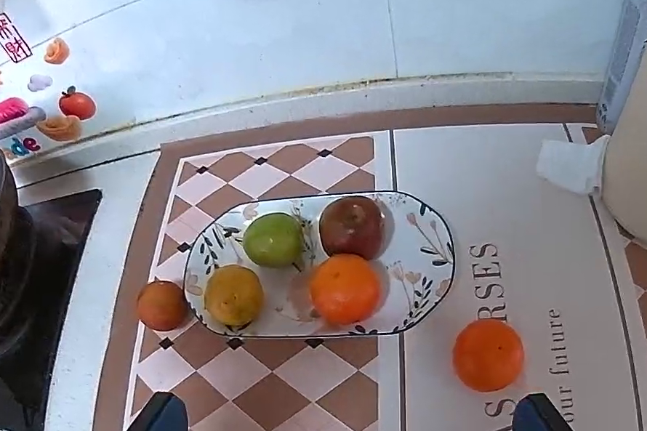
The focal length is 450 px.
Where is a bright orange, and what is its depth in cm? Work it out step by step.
Position in the image: (486, 355)
Opposite edges: (488, 318), (488, 392)
Size in the image = 392 - 318 = 74 px
Real size ~ 6.2 cm
Depth = focal length * real size / size in the image = 450 * 6.2 / 74 = 37.7 cm
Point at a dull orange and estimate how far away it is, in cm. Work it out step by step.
Position in the image: (162, 305)
Opposite edges: (162, 280), (162, 331)
Size in the image = 331 - 280 = 51 px
Real size ~ 5.1 cm
Depth = focal length * real size / size in the image = 450 * 5.1 / 51 = 45.0 cm
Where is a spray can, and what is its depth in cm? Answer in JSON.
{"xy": [630, 49], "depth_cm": 36.9}
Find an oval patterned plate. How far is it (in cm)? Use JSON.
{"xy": [424, 254], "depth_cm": 44.1}
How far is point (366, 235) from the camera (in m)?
0.413
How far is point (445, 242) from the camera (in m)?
0.425
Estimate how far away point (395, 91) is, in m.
0.527
